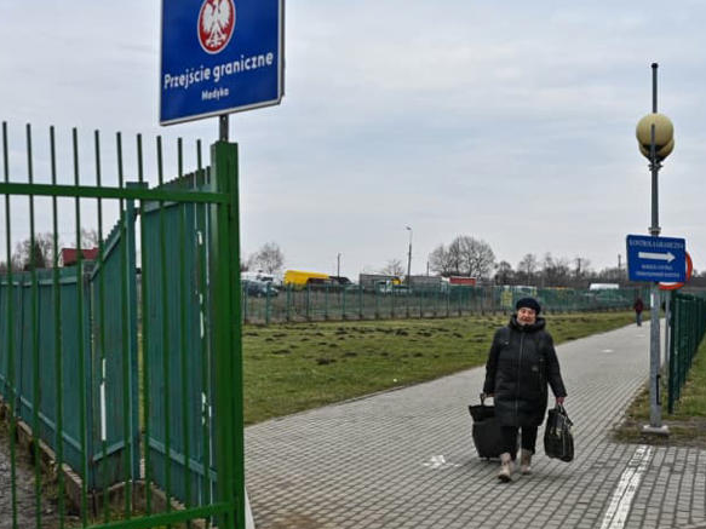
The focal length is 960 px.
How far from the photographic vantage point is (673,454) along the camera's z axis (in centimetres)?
952

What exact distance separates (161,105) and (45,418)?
14.3 ft

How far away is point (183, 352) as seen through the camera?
16.0 ft

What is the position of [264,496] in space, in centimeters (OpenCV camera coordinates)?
(-71, 186, 767)

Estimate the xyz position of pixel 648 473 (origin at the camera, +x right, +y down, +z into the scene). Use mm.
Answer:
(2632, 1866, 8499)

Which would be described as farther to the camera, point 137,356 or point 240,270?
point 137,356

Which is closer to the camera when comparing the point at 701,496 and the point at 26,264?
the point at 26,264

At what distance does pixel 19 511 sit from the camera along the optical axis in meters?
7.57

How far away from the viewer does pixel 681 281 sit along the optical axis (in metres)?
10.8

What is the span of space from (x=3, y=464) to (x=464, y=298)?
158ft

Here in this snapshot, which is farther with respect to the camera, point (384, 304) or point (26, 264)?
point (384, 304)

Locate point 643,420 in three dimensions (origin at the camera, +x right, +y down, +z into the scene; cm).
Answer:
(366, 197, 1200)

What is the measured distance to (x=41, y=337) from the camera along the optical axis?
911cm

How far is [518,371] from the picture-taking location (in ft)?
27.3

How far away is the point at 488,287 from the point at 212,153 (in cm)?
5575

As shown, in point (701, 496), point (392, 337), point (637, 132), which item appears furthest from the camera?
point (392, 337)

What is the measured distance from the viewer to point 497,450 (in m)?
8.89

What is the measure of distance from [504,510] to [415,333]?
2816cm

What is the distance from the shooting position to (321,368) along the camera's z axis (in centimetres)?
1999

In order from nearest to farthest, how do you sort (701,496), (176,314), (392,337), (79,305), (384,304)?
1. (79,305)
2. (176,314)
3. (701,496)
4. (392,337)
5. (384,304)

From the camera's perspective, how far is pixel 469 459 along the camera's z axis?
937 centimetres

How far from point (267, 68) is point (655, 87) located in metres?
7.25

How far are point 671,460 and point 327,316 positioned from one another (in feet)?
118
